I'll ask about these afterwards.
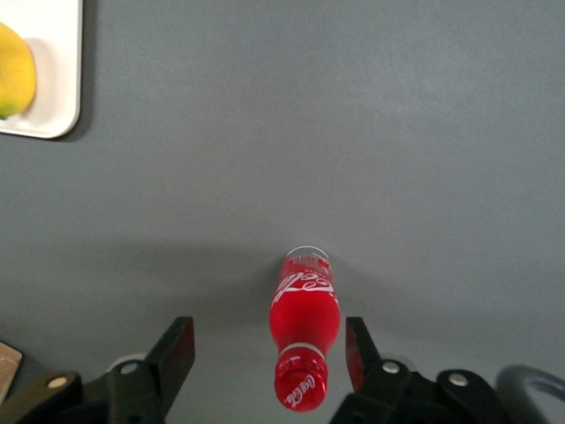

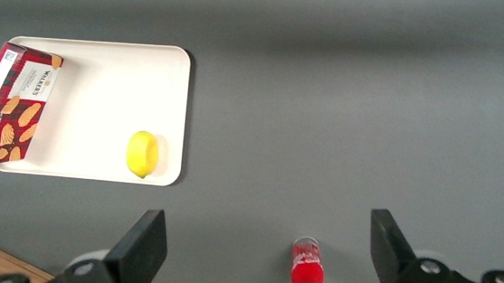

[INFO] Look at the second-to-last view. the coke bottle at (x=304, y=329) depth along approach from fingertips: 4 cm
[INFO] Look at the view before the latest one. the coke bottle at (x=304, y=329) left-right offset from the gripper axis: Right 2 cm
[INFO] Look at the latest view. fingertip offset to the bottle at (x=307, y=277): Right 4 cm, down 24 cm, forward 31 cm
